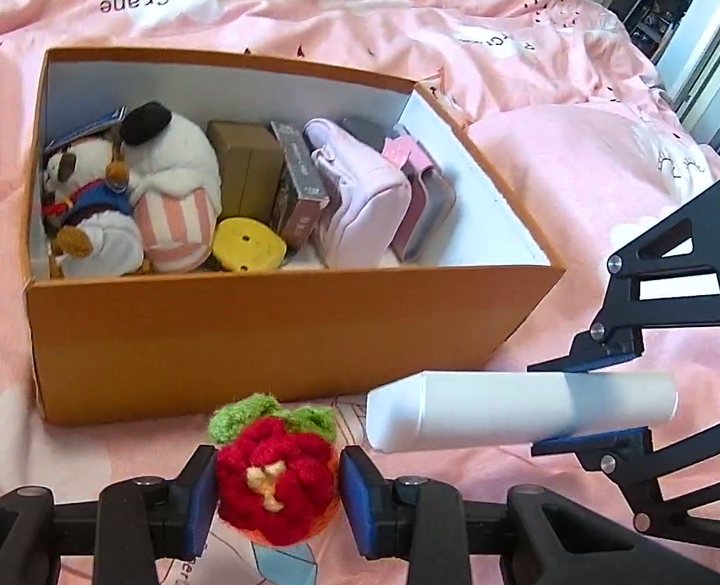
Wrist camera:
In this photo, of the point at (300, 306) and the point at (647, 310), the one closer to the camera is the point at (647, 310).
In this image, the depth of the point at (160, 542) is roughly 88 millimeters.
Seen from the camera, of the point at (429, 46) and the point at (444, 383) the further one is the point at (429, 46).
The estimated distance from the point at (257, 304) to the point at (35, 219) is 123 millimeters.
The range from the camera to the point at (35, 219) is 226 millimeters.
The direct distance between the point at (647, 310) and the point at (160, 542) works out to 192 millimeters.
In this image, the depth of the point at (257, 304) is roughly 226 millimeters.
